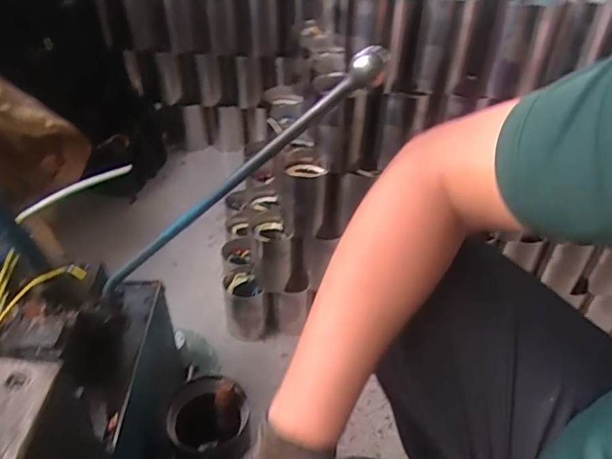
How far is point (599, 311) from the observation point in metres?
0.982

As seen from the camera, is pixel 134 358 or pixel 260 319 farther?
pixel 260 319

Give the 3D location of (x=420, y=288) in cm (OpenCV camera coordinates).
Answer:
(9.7, 5.0, 40.9)

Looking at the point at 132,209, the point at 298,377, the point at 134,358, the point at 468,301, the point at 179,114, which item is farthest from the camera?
the point at 179,114

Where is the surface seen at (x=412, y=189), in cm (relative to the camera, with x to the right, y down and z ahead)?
(8.5, -3.2, 38.7)

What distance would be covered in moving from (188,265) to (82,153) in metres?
0.359

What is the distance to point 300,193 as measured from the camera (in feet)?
2.673

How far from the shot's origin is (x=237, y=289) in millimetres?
1023

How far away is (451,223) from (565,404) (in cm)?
20.0

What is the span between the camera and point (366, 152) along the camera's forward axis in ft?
2.670

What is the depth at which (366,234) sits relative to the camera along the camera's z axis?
0.406 meters

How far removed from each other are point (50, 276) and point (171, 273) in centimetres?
65.5

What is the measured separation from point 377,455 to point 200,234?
2.525ft

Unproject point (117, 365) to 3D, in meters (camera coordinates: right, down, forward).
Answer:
(-0.245, 0.177, 0.629)

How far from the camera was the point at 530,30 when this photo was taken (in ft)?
2.088

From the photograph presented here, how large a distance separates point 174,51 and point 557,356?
4.640 feet

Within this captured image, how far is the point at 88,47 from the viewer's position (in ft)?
4.575

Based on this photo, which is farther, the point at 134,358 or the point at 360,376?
the point at 134,358

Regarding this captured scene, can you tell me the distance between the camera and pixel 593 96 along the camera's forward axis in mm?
275

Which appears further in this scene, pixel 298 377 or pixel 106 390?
pixel 106 390

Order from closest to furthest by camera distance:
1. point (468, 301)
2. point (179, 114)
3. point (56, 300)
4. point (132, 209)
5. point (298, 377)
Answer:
point (298, 377), point (468, 301), point (56, 300), point (132, 209), point (179, 114)

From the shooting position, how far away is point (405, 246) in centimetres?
40.6

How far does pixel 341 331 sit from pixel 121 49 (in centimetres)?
139.2
